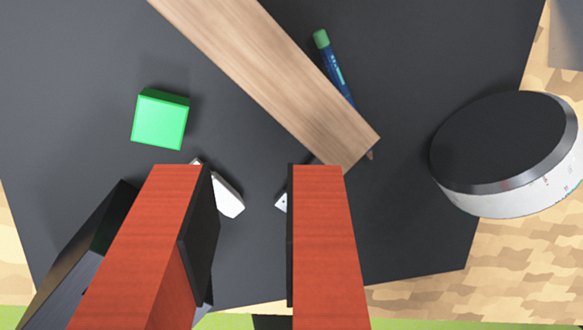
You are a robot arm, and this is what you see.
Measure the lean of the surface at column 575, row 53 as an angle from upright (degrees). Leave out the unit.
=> 0
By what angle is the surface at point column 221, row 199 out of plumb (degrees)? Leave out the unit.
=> 90
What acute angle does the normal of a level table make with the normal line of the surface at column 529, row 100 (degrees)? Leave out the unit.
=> 90
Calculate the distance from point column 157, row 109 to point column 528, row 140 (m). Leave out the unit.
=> 0.204
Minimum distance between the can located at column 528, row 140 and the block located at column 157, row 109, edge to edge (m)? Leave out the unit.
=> 0.160
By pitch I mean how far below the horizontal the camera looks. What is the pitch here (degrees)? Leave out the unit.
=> 63
